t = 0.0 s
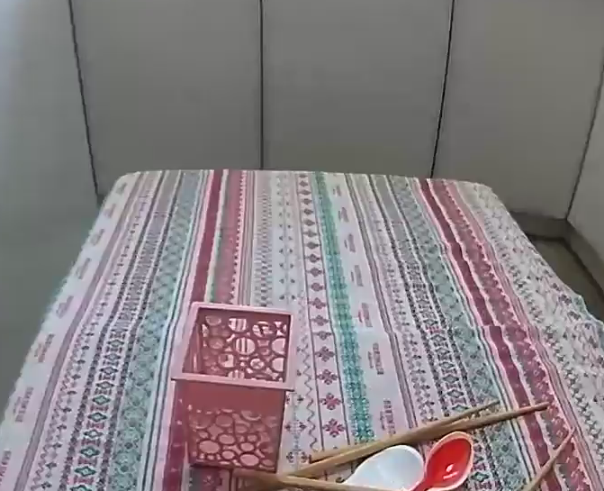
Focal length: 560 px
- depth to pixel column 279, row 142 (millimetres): 1268
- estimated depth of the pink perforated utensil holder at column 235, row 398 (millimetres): 343
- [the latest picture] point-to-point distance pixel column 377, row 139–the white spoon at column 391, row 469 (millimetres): 979
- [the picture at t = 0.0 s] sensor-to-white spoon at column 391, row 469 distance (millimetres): 397
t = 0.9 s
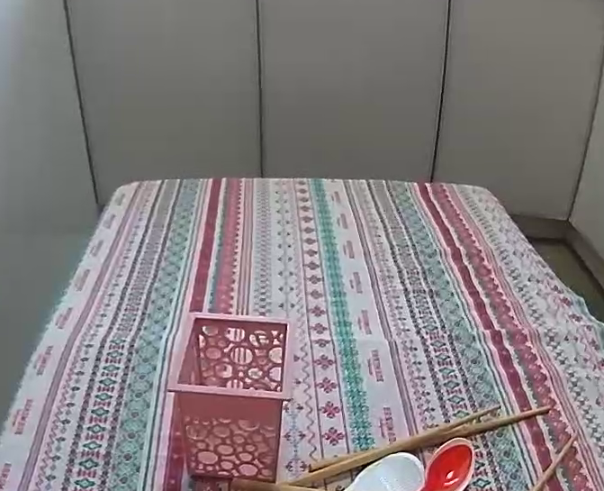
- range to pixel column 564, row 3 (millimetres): 1101
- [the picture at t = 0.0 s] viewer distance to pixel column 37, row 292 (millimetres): 935
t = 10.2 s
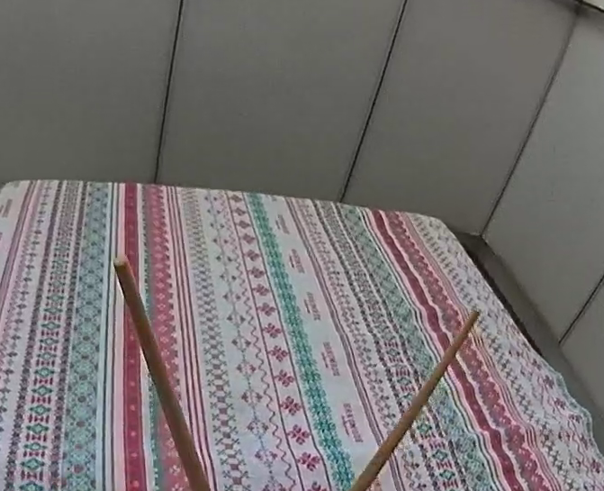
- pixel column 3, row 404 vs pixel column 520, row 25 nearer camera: pixel column 3, row 404
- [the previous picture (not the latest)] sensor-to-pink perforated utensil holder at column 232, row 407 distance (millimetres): 338
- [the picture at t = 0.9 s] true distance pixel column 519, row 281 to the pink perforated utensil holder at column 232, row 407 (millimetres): 452
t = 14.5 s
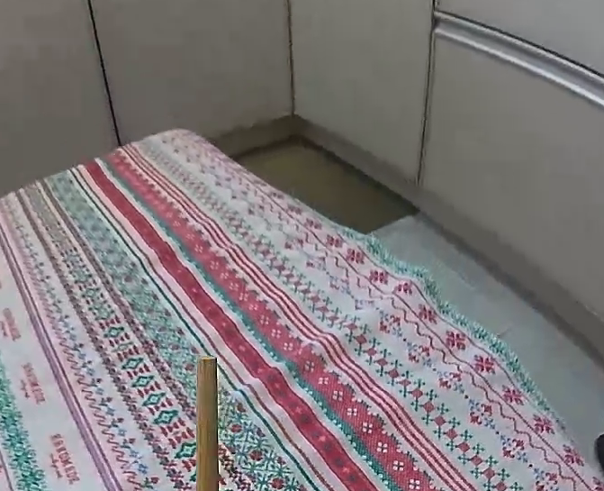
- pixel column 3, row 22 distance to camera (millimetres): 779
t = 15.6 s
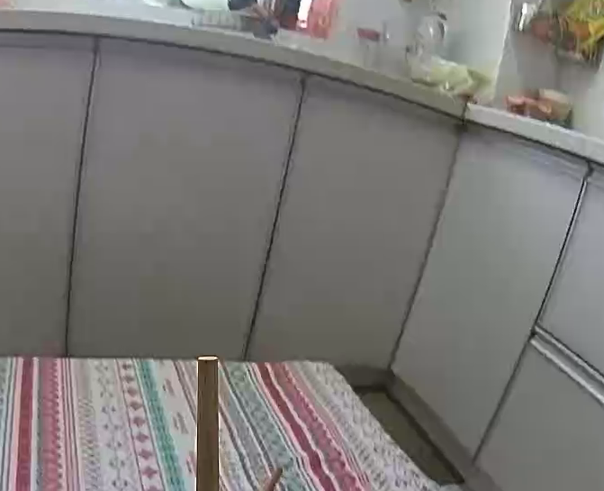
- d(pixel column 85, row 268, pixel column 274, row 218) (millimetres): 397
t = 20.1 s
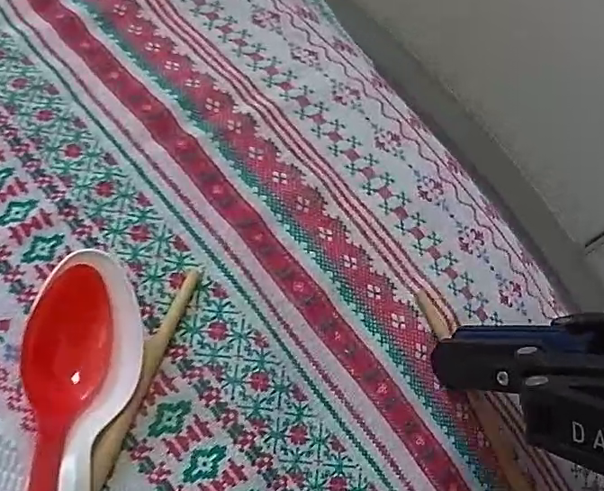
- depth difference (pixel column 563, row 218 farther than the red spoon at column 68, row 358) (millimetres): 554
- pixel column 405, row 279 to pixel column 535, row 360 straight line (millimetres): 75
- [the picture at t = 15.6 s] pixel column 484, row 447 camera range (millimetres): 1082
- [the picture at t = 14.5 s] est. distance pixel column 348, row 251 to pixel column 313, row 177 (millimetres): 761
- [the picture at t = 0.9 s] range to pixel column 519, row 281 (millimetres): 654
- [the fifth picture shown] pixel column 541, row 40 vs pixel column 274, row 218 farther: pixel column 541, row 40
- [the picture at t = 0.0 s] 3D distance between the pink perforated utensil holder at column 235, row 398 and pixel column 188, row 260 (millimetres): 314
